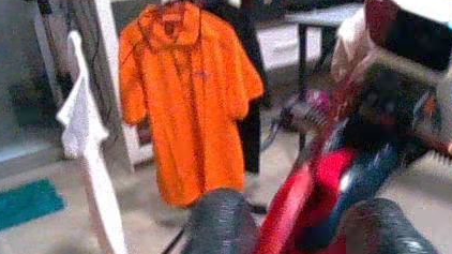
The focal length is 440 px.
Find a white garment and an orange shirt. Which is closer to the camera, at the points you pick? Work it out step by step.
White garment: pixel (85, 132), depth ≈ 95.4 cm
Orange shirt: pixel (190, 79), depth ≈ 128.8 cm
Depths: 95.4 < 128.8
Closer to the camera: white garment
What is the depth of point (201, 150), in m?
1.393
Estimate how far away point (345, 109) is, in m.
0.211
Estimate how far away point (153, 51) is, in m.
1.241
